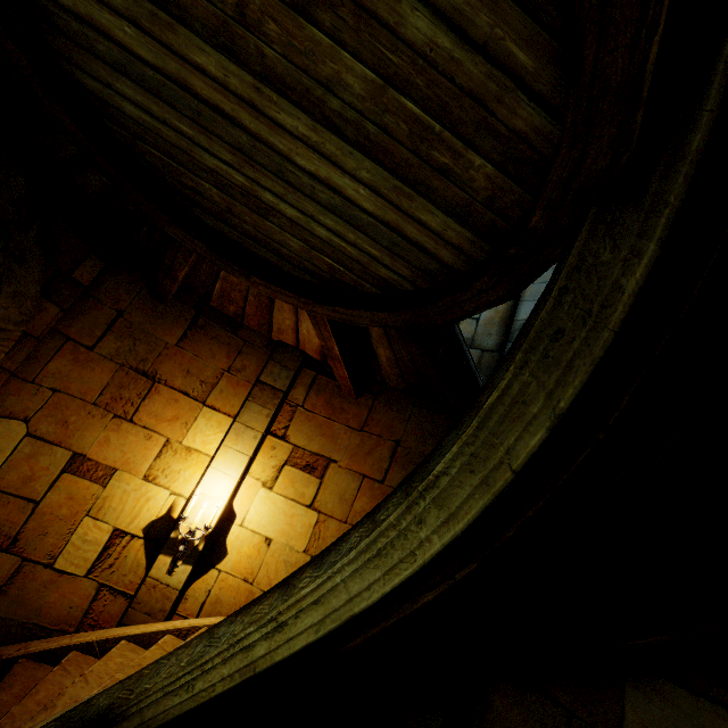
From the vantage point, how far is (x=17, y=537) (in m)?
4.44

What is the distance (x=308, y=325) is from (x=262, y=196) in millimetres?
2517

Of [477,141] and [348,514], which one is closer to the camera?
[477,141]

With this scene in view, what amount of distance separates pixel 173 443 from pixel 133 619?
7.19ft

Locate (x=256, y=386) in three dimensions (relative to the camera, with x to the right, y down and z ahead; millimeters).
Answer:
(-1712, 353, 5797)

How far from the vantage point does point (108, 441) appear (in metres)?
5.03

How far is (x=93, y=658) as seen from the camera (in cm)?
418

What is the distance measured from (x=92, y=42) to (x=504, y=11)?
2.37m

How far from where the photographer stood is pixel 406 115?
182 centimetres

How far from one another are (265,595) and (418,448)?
3291mm

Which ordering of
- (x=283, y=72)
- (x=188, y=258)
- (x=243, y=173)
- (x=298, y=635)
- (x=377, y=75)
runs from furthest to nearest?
(x=188, y=258) → (x=243, y=173) → (x=298, y=635) → (x=283, y=72) → (x=377, y=75)

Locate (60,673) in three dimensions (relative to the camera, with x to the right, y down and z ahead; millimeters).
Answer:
(-3104, 3173, 3727)

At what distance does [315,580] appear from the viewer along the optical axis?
227 centimetres

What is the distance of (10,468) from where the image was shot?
4461 millimetres

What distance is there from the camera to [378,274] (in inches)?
120

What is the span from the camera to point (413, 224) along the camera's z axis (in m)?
2.42

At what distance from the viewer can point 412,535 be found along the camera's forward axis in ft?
6.92

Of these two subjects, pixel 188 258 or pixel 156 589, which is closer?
pixel 188 258

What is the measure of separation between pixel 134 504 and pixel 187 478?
705 mm

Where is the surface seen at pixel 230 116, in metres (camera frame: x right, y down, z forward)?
(-0.82, -1.52, 2.24)

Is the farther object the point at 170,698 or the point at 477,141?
the point at 170,698

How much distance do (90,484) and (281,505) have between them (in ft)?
8.32

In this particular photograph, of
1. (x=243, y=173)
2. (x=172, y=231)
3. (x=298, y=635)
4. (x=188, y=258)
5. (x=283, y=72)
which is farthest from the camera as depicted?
(x=188, y=258)
